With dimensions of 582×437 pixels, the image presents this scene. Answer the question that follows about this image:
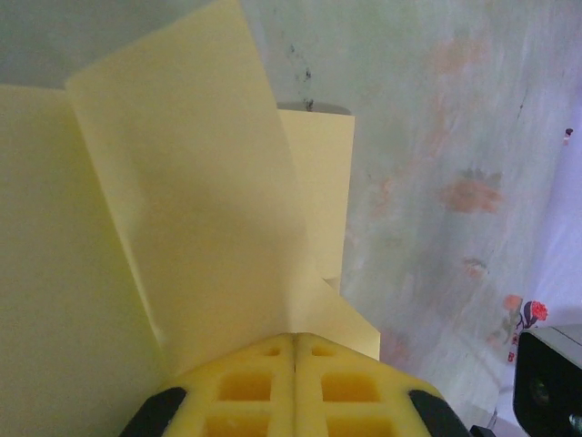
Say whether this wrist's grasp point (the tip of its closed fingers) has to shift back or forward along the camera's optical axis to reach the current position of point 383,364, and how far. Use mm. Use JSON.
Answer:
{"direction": "back", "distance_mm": 22}

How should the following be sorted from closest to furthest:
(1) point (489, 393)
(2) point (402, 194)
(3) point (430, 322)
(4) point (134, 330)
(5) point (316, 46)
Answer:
(4) point (134, 330) → (5) point (316, 46) → (2) point (402, 194) → (3) point (430, 322) → (1) point (489, 393)

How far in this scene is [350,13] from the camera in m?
0.089

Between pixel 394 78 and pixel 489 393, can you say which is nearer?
pixel 394 78

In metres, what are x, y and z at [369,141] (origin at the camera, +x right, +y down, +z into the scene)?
(0.024, -0.023, 0.108)

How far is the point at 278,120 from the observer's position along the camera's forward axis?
74 millimetres

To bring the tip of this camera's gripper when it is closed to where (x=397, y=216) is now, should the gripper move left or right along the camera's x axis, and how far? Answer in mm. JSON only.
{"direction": "right", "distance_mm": 39}

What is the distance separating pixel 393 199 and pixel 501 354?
19.14 inches

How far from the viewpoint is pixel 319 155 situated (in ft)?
0.289

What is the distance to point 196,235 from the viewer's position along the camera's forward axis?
64 mm

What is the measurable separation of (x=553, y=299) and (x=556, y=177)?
0.200 meters

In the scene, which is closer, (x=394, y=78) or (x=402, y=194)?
(x=394, y=78)

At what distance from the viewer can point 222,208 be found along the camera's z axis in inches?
2.62

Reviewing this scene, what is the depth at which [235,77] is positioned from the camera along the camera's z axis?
2.49 inches

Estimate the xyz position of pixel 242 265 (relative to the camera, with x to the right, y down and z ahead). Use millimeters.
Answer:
(-10, 10, 73)

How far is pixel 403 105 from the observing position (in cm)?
12.1

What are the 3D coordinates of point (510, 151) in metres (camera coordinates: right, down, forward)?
(0.165, -0.050, 0.266)

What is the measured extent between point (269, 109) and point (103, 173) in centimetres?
3.4

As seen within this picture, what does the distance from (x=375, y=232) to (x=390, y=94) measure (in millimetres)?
46

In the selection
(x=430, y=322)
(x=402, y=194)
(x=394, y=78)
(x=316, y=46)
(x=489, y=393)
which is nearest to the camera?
(x=316, y=46)

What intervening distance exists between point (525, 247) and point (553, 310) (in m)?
0.217

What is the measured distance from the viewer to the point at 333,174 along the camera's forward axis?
0.308ft

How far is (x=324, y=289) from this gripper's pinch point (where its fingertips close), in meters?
0.013

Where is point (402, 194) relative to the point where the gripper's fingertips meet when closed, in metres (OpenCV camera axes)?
(0.041, -0.039, 0.040)

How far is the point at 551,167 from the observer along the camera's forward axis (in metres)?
0.491

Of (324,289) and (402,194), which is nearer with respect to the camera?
(324,289)
